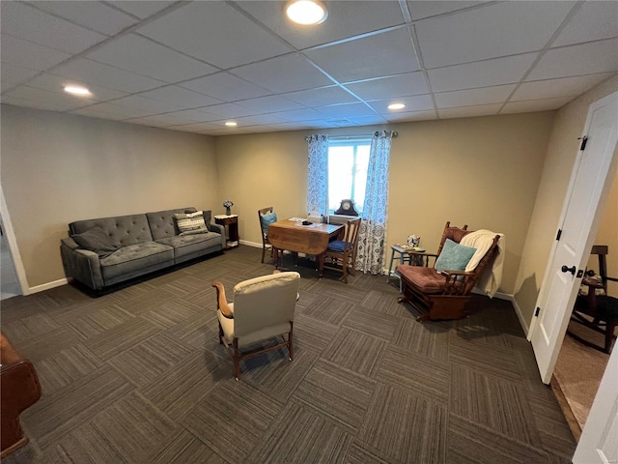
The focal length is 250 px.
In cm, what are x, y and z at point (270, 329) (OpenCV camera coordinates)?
(-31, 78, 196)

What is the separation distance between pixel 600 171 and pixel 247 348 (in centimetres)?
295

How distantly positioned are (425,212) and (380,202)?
632mm

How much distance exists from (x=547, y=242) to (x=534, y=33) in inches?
77.6

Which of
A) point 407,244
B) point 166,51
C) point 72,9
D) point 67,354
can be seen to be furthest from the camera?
point 407,244

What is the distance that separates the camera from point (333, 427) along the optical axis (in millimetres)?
1554

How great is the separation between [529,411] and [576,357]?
40.8 inches

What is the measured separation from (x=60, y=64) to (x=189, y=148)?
326 cm

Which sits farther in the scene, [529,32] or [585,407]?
[585,407]

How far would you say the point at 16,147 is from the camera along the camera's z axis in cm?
283

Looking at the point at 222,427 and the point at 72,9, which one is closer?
the point at 72,9

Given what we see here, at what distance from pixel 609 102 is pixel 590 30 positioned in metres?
0.79

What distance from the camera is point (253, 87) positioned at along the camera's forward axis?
203 centimetres

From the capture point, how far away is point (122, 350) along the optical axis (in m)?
2.17

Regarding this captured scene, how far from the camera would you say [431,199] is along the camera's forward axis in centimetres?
342

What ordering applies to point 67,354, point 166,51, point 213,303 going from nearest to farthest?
point 166,51
point 67,354
point 213,303

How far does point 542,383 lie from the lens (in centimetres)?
189

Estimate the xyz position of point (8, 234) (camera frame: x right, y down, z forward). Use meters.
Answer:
(-3.53, 0.03, 2.88)

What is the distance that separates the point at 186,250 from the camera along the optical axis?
3.96m

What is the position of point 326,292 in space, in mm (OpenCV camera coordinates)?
(240, 811, 3299)

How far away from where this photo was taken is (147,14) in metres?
1.08

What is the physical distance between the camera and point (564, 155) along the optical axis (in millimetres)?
2258

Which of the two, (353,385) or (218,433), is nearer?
(218,433)
